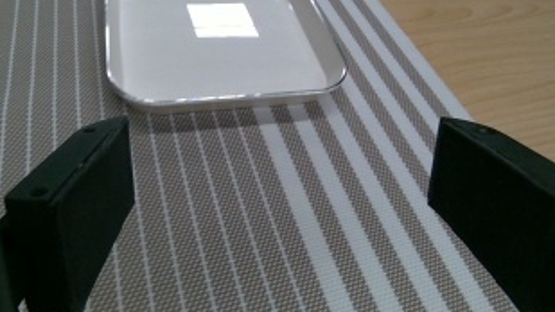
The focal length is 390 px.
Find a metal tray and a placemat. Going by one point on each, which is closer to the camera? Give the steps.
Metal tray: pixel (220, 40), depth ≈ 28.0 cm
Placemat: pixel (286, 237), depth ≈ 19.3 cm
Compare the depths: 19.3 < 28.0
Closer: placemat
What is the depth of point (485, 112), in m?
0.275
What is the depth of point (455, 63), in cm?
30.6
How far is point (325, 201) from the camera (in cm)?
20.9
